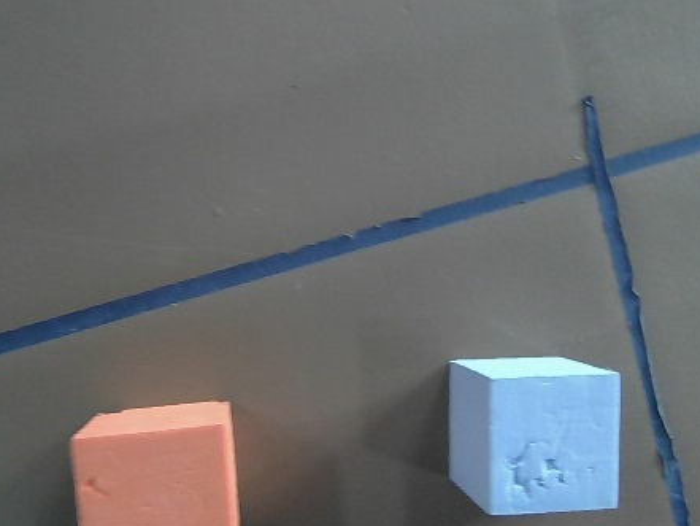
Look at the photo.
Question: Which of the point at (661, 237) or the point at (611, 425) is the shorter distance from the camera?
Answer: Closer: the point at (611, 425)

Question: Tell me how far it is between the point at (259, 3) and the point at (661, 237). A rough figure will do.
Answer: Just about 24 centimetres.

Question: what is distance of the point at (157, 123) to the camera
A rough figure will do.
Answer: It's about 35 centimetres away.

